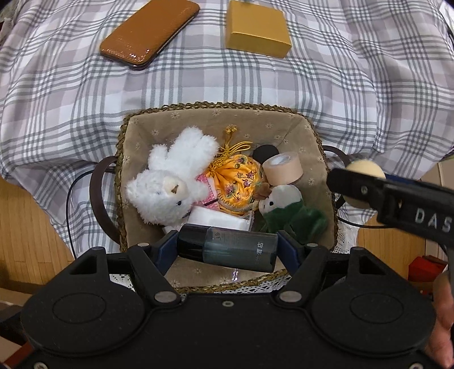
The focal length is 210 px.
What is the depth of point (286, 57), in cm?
26.4
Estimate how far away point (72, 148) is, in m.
0.200
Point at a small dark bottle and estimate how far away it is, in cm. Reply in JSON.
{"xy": [246, 250], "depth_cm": 12.5}
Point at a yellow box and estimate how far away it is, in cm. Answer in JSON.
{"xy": [256, 28], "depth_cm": 22.2}
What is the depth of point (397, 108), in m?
0.258
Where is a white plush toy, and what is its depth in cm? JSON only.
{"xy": [163, 192], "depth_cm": 17.8}
